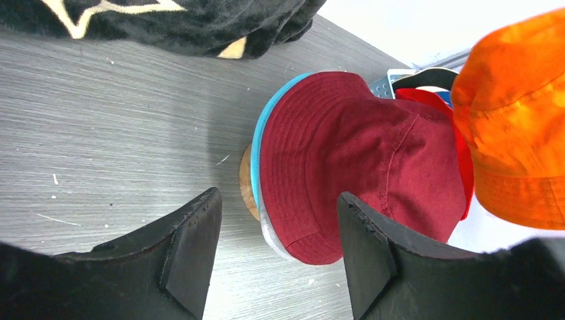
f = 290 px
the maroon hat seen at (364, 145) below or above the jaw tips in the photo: Above
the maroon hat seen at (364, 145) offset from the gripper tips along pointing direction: 87 mm
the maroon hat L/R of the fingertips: Right
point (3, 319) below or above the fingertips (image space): Below
